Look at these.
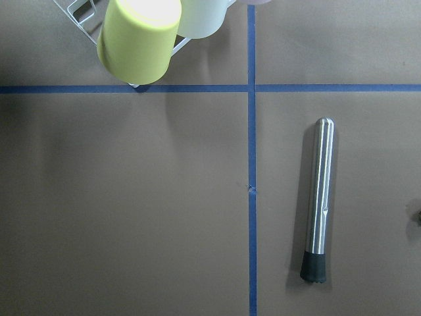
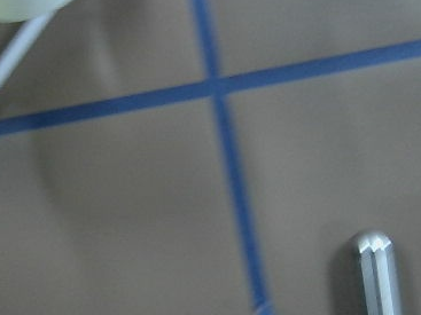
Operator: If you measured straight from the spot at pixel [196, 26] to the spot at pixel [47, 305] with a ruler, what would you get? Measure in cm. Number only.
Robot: 18.5
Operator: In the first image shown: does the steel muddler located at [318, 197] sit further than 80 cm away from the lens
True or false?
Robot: False.
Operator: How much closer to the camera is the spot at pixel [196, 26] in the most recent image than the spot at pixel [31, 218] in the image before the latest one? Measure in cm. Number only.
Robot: 8.9
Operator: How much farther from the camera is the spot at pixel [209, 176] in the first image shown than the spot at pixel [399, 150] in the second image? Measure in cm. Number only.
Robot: 9.9
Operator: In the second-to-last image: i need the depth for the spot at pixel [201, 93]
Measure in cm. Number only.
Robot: 40.1
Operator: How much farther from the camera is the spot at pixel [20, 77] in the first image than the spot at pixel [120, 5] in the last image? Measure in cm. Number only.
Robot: 8.7
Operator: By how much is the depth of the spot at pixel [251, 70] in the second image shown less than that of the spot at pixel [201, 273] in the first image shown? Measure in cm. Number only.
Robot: 9.4
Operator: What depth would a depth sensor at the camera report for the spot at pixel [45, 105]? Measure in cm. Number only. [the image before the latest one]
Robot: 39.6
